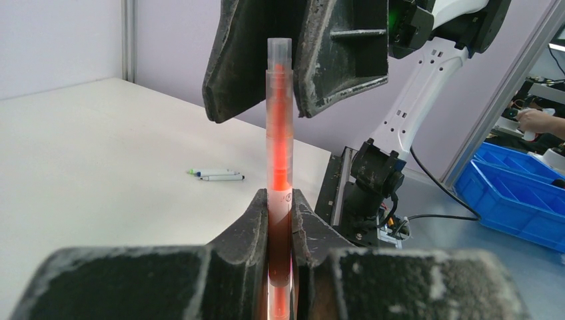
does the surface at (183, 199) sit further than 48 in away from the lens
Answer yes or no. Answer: No
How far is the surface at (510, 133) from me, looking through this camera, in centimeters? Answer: 141.2 cm.
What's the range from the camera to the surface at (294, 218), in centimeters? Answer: Approximately 10.6 cm.
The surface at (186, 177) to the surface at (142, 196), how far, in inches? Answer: Approximately 3.6 in.
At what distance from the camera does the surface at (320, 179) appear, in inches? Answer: 26.3 in from the camera.
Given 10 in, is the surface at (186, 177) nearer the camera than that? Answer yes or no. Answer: No
